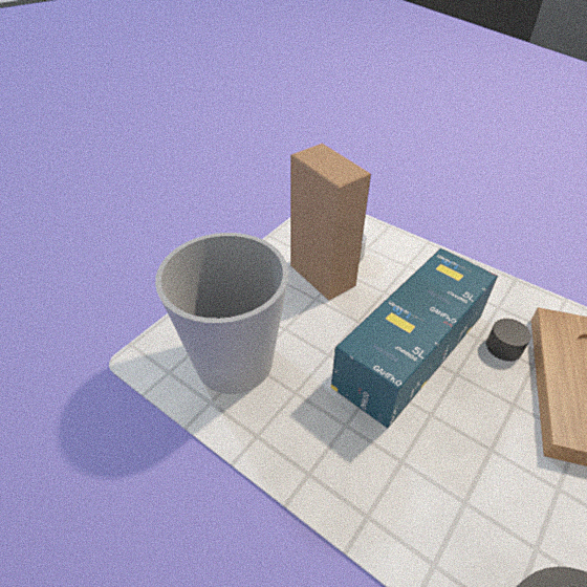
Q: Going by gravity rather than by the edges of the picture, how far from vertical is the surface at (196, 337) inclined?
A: Roughly 8°.
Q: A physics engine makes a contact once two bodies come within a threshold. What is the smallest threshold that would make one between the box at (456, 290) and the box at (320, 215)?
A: Roughly 4 centimeters.
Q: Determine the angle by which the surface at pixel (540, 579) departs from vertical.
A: Roughly 90°.
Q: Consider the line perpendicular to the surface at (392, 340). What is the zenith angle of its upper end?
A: Roughly 0°.
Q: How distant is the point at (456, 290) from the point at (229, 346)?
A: Roughly 15 centimeters.
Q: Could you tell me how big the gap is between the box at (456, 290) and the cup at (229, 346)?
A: Roughly 3 centimeters.
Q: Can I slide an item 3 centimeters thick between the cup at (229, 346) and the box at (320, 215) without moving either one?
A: Yep.
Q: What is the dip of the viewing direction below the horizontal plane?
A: Roughly 45°.
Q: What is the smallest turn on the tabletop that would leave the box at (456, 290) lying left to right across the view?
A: Roughly 48°.
